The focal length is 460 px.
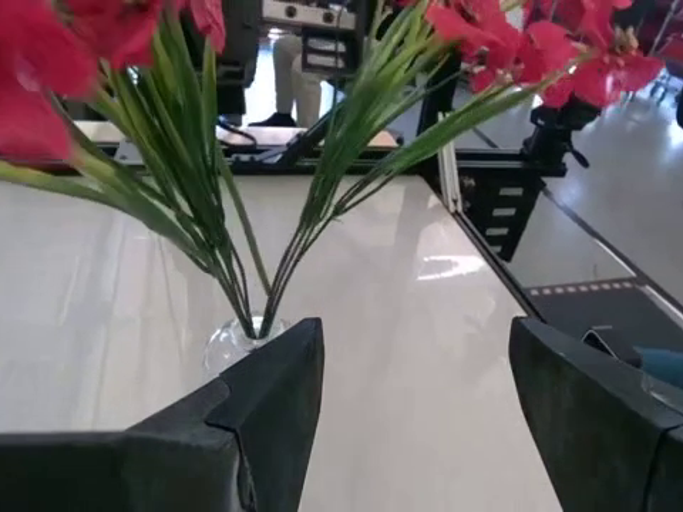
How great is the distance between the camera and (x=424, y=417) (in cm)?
37.8

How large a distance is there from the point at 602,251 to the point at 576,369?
9.069ft

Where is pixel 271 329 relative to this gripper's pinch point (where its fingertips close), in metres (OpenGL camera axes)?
(-0.063, -0.027, -0.193)

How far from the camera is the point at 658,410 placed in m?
0.060

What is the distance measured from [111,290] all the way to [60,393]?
0.391 ft

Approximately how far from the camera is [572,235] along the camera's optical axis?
256.8cm

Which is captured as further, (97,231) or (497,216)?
(497,216)

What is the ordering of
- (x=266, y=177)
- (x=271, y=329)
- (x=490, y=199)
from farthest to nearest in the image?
(x=490, y=199) → (x=266, y=177) → (x=271, y=329)

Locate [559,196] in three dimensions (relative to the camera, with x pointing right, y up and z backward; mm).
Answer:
(1402, 378, -2856)

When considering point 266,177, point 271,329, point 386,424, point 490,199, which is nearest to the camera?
point 271,329

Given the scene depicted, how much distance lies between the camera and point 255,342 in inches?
11.89

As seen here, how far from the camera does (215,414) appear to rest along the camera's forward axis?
0.064 metres

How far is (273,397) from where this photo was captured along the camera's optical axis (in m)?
0.072

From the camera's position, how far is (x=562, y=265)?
2286 mm

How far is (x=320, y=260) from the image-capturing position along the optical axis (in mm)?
537

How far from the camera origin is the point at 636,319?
1.964 meters

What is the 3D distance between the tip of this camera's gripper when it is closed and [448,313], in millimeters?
394

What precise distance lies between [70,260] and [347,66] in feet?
1.210

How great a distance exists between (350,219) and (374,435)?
32.2 cm

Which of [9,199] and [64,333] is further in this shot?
[9,199]

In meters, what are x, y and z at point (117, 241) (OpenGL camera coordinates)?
(-0.243, 0.016, -0.519)

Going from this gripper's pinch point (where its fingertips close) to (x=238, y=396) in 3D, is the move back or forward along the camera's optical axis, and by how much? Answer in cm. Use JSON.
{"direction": "back", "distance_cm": 3.9}

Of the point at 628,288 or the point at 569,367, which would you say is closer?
the point at 569,367

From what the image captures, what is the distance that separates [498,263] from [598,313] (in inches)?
66.97

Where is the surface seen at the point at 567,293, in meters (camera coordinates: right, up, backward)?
(1.047, -0.175, -2.061)

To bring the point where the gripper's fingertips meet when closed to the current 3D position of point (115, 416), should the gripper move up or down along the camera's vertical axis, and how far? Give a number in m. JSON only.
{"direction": "down", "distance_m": 0.098}

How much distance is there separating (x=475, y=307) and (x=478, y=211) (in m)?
0.371
